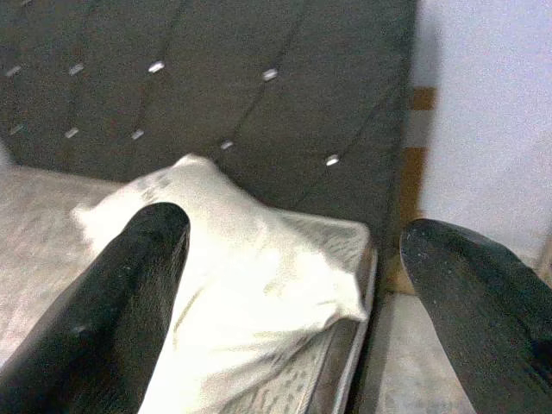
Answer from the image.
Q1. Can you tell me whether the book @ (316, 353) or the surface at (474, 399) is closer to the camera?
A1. no book in this image

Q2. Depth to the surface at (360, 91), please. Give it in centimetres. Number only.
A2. 67.3

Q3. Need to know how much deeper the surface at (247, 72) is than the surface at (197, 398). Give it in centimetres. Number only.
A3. 31.1

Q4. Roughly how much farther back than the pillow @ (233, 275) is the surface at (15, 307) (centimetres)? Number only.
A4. 19.0

